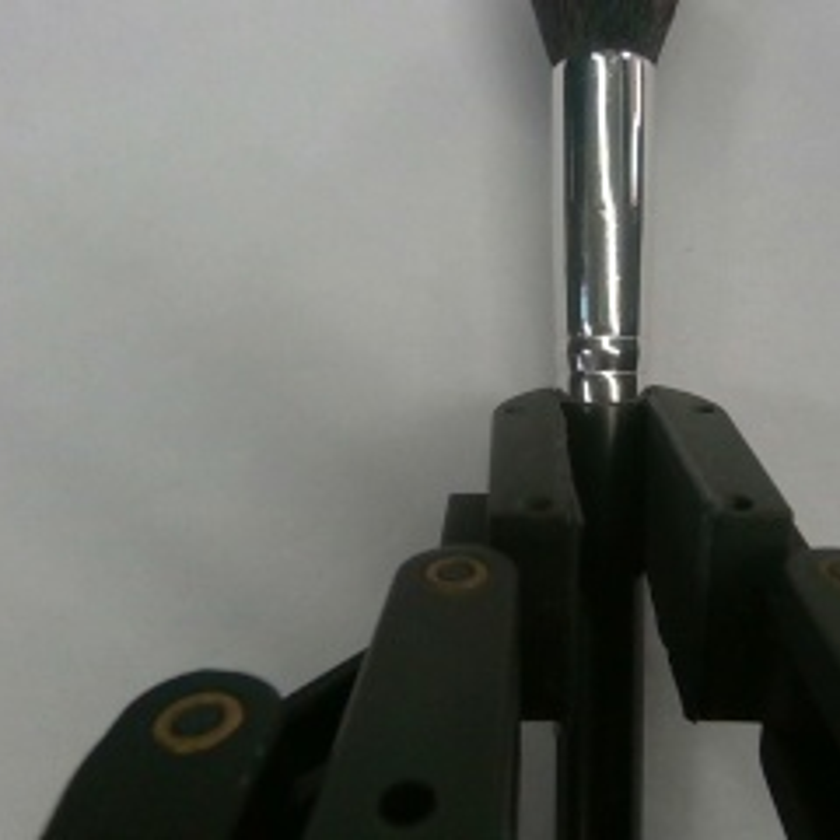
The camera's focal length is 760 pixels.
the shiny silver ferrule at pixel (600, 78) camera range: 9 centimetres
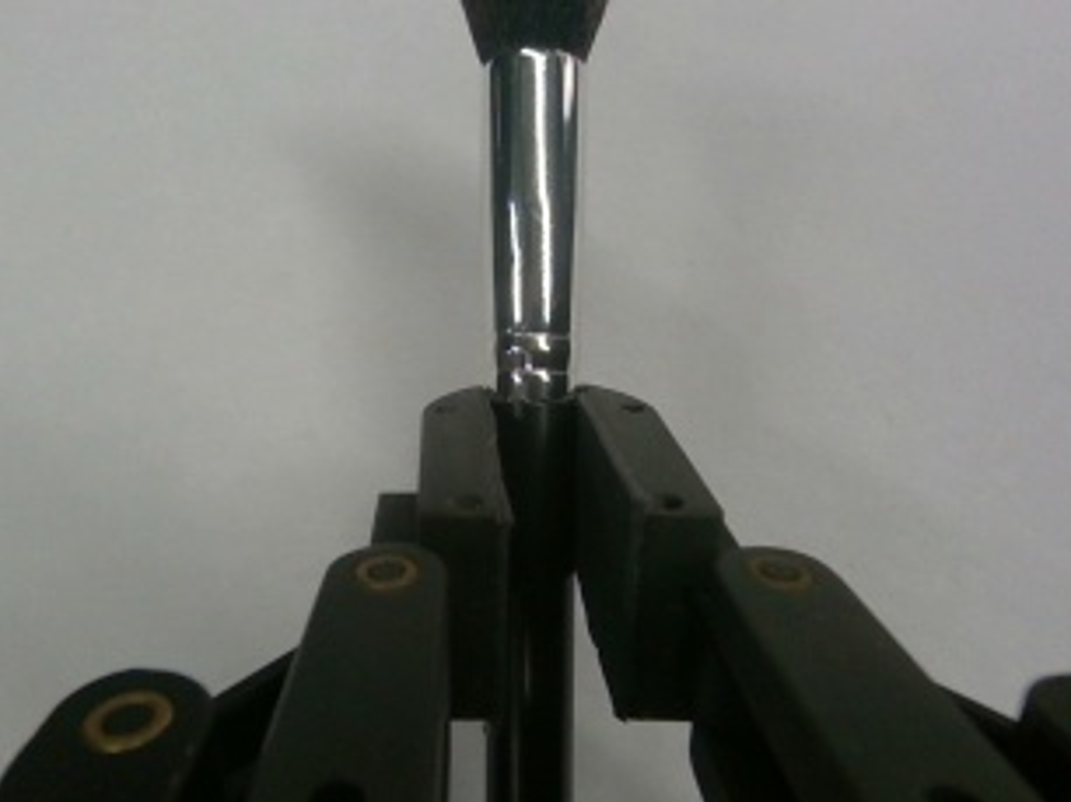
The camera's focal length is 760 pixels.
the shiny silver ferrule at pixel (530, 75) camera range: 9 centimetres
